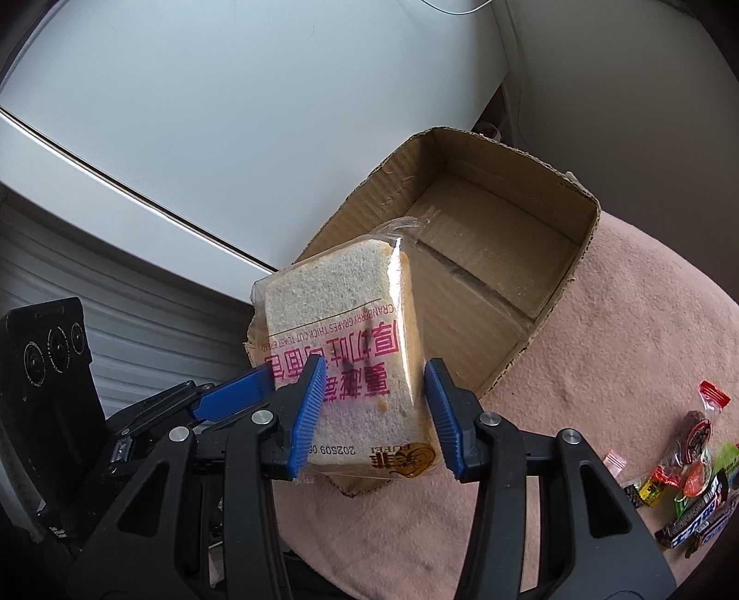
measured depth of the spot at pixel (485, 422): 7.5 cm
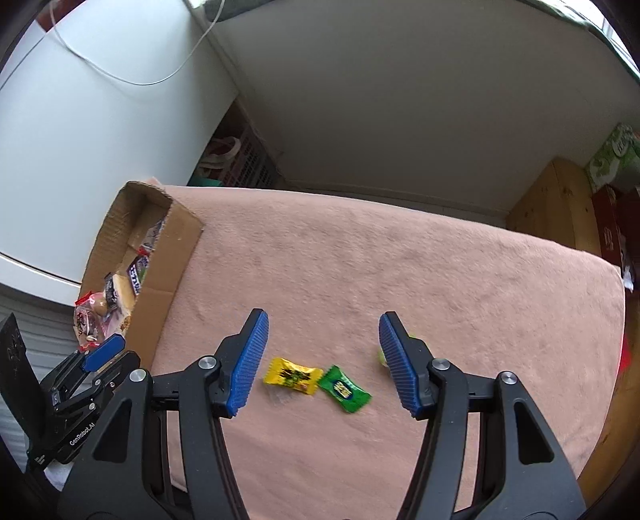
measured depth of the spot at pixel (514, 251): 19.4 cm
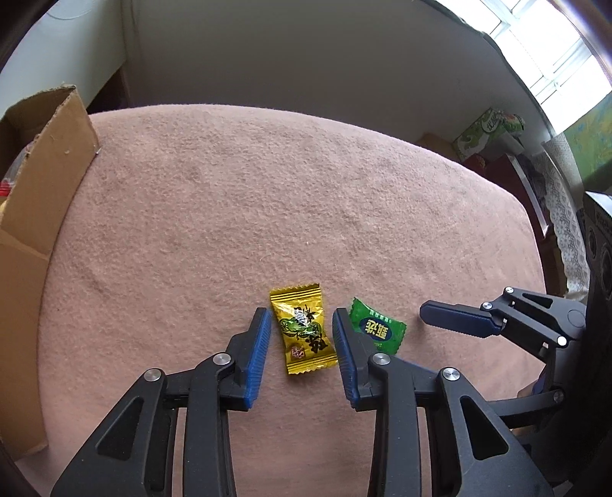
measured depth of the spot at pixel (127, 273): 10.8 cm
